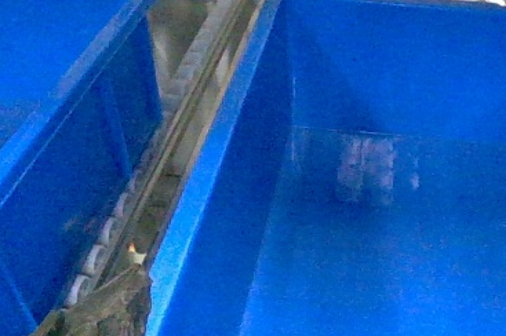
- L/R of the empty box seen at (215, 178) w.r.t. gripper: left
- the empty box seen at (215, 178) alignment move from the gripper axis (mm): 83 left and 125 down
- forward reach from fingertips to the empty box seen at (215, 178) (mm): 250
